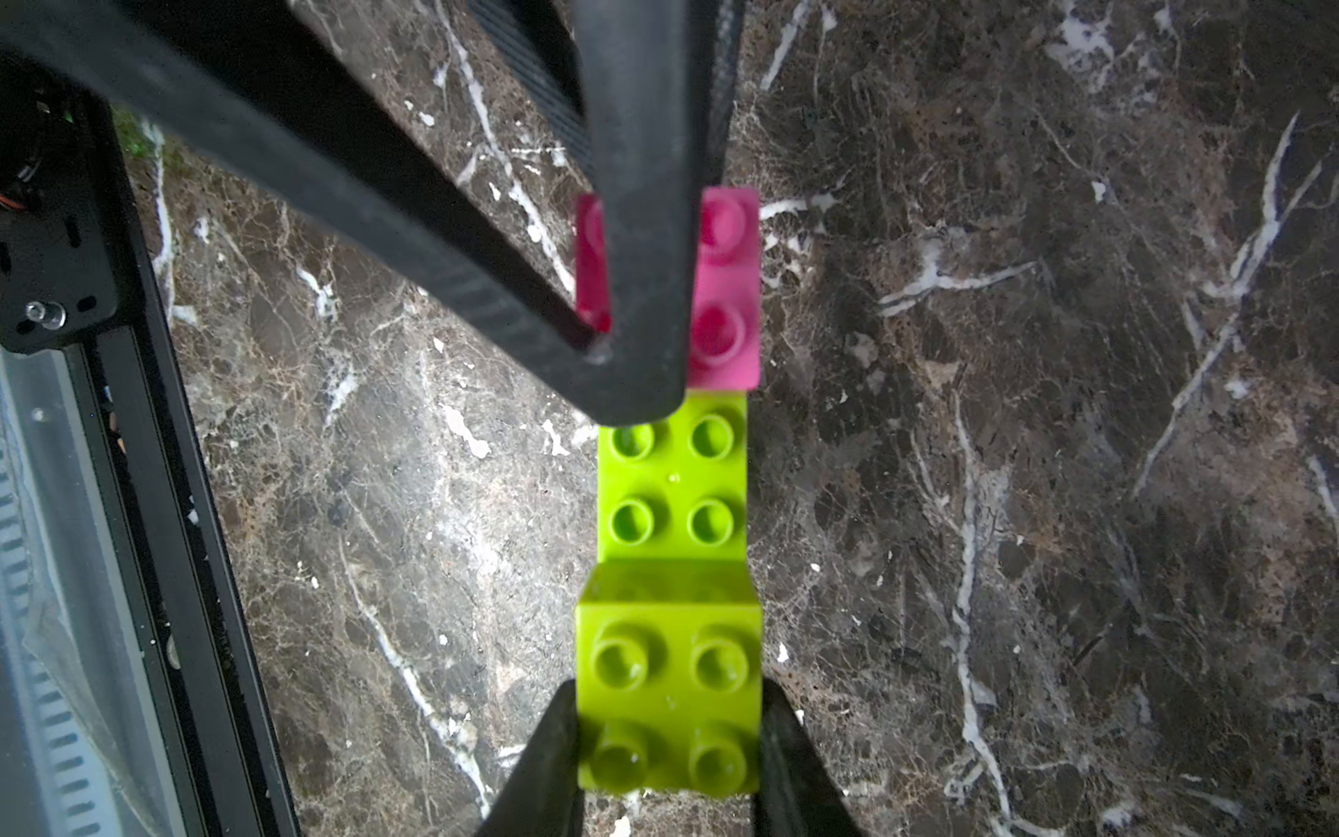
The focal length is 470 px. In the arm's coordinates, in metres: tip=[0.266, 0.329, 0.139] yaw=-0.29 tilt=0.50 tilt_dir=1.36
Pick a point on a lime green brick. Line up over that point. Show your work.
Lime green brick: pixel (667, 617)
Where the gripper would land: (667, 698)
Error right in the picture: about 0.000 m
Error up in the picture: about 0.021 m
Picture right, in the arm's axes = (cos(yaw), sin(yaw)) = (cos(-0.29), sin(-0.29)) = (0.958, -0.286)
Picture up, in the arm's axes = (-sin(yaw), cos(yaw)) = (0.286, 0.958)
Move = error right * picture right + error up * picture up = 0.000 * (0.958, -0.286) + 0.021 * (0.286, 0.958) = (0.006, 0.020) m
New position = tip + move = (0.266, 0.329) + (0.006, 0.020) = (0.272, 0.349) m
Length of the move = sqrt(0.006^2 + 0.020^2) = 0.021 m
Lined up before moving (within 0.02 m)? 0.021 >= 0.02, so no
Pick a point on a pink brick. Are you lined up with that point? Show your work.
Pink brick: pixel (727, 289)
Where the gripper would land: (667, 698)
Error right in the picture: about 0.010 m
Error up in the picture: about 0.072 m
Picture right, in the arm's axes = (cos(yaw), sin(yaw)) = (cos(-0.29), sin(-0.29)) = (0.958, -0.286)
Picture up, in the arm's axes = (-sin(yaw), cos(yaw)) = (0.286, 0.958)
Move = error right * picture right + error up * picture up = 0.010 * (0.958, -0.286) + 0.072 * (0.286, 0.958) = (0.030, 0.066) m
New position = tip + move = (0.266, 0.329) + (0.030, 0.066) = (0.296, 0.395) m
Length of the move = sqrt(0.030^2 + 0.066^2) = 0.072 m
Lined up (within 0.02 m)? 0.072 >= 0.02, so no
